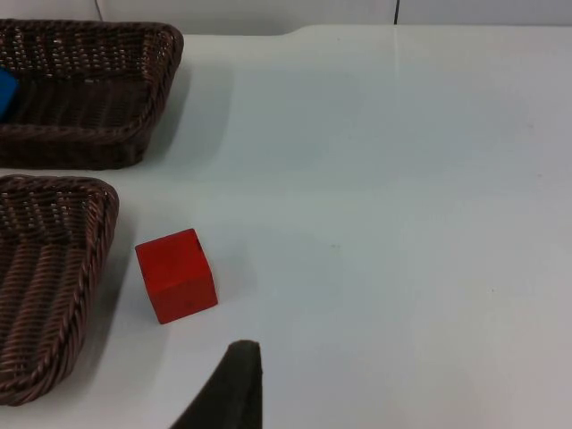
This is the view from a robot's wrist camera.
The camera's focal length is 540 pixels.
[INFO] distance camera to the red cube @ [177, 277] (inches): 16.1
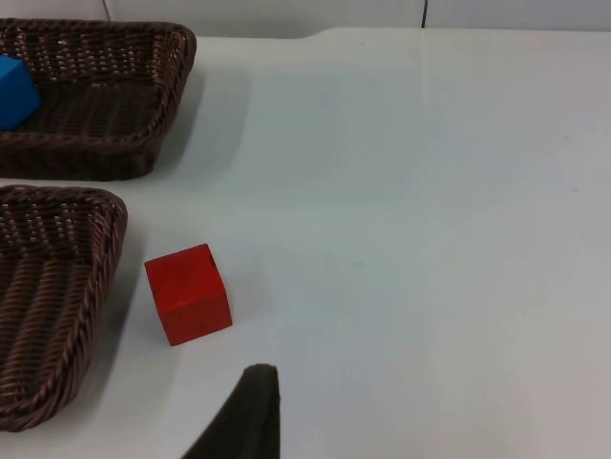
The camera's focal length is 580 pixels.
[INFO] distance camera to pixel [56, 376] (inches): 14.2
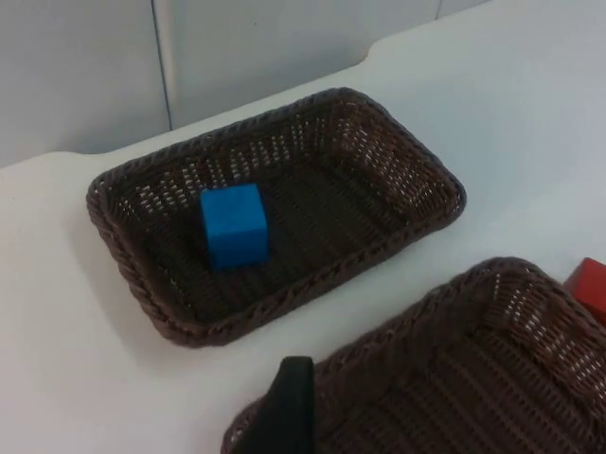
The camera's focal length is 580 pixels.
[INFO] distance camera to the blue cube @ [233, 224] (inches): 18.6
